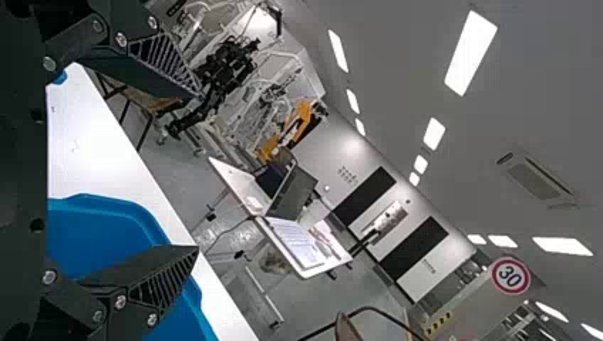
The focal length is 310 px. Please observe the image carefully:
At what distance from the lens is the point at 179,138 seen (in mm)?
3470

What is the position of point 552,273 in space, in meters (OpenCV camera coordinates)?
(4.411, 1.877, 5.489)

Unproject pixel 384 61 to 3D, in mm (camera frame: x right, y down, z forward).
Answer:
(1143, -1569, 4499)

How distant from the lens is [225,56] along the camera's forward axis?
119.55 inches

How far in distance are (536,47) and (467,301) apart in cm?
612.4

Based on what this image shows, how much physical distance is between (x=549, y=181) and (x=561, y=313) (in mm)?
5555

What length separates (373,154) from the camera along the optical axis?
8.14 meters

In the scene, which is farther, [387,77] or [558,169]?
[387,77]

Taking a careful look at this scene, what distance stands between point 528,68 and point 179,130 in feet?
10.97

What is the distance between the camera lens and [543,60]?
7.568 ft

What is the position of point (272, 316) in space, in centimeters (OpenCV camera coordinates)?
(-23.9, 103.4, 215.9)

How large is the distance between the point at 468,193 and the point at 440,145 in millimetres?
1365

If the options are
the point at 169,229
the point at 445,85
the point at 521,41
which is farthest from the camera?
the point at 445,85

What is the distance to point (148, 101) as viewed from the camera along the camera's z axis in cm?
199.6

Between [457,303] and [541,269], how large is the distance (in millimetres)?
1853

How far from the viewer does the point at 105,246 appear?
0.968 feet

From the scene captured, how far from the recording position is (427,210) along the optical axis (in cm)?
801.7

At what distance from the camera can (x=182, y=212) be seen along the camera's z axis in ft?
7.60

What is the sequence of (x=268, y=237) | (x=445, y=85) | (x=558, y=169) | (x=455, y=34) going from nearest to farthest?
(x=268, y=237), (x=455, y=34), (x=558, y=169), (x=445, y=85)

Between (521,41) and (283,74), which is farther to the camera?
(283,74)

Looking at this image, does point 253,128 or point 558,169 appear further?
point 253,128

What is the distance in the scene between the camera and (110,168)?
0.48 m

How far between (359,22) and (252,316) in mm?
3871
